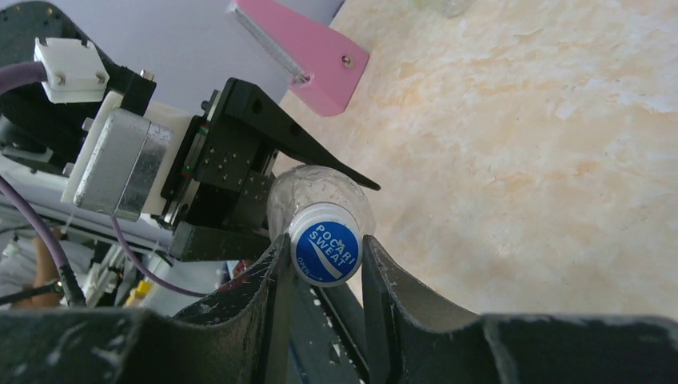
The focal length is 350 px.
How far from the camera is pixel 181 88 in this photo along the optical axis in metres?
0.691

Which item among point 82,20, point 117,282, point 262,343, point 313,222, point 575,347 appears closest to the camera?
point 575,347

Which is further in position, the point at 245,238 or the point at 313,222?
the point at 245,238

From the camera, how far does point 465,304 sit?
0.269 metres

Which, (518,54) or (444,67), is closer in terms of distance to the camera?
(518,54)

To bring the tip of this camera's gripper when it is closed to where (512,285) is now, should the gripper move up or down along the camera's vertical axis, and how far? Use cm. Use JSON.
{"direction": "down", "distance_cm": 4.6}

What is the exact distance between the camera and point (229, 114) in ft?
0.608

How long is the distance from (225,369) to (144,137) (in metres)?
0.111

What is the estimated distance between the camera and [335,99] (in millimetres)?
509

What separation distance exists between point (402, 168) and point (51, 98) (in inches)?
12.23

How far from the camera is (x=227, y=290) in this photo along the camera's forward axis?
3.46 inches

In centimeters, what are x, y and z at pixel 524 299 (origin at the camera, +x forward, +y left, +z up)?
(24.1, -13.0, -7.4)

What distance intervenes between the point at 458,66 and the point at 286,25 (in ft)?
0.764

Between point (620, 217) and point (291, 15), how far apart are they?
1.402ft

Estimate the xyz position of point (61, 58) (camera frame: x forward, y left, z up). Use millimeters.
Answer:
(124, 101, 49)

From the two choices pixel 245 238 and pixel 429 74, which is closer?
pixel 245 238

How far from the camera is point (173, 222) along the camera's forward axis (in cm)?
19.1

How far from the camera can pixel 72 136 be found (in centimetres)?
20.2

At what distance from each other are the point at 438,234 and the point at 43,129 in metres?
0.293

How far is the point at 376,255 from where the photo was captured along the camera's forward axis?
116 millimetres

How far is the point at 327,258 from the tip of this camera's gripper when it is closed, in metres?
0.015

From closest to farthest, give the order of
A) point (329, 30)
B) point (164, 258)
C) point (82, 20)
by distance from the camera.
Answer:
point (329, 30), point (82, 20), point (164, 258)

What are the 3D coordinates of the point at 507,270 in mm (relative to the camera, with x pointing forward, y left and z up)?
(257, -126, -57)

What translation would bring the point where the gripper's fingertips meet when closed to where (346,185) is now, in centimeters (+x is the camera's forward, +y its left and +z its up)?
(4.0, -0.8, 2.5)

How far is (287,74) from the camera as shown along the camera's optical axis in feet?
1.704

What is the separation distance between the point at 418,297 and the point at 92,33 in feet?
2.449

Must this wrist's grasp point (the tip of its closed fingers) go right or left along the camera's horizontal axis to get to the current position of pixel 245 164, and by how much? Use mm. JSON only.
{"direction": "left", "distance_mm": 55}
